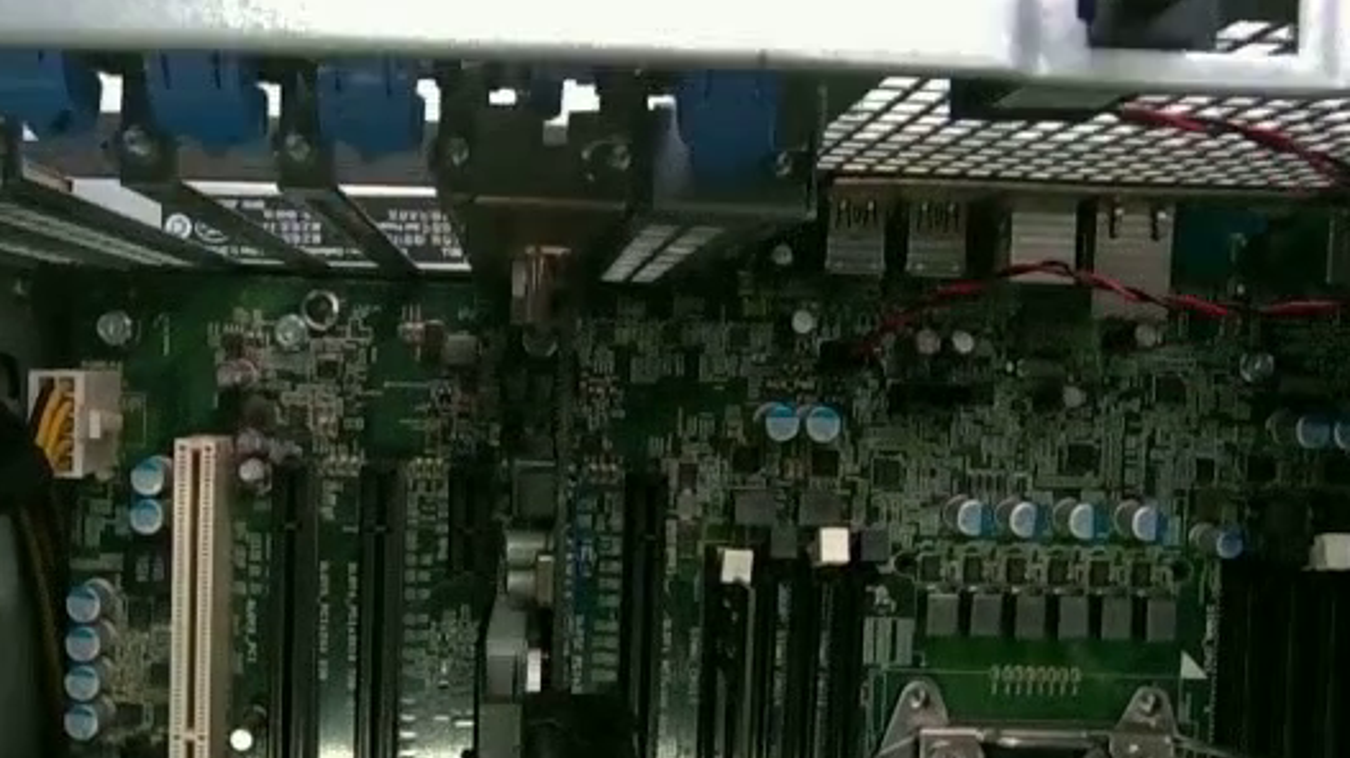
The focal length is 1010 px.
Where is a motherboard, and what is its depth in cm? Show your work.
Position in the image: (885, 549)
Endpoints: (76, 540), (1219, 601)
Apparent span = √((1219 − 76)² + (601 − 540)²) = 1145 px
Actual span ≈ 27.3 cm
Depth = focal length × actual span ÷ apparent span = 1010 × 27.3 ÷ 1145 = 24.1 cm
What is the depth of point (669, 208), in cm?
12.9
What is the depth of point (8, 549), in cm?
22.5
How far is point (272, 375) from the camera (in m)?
0.24
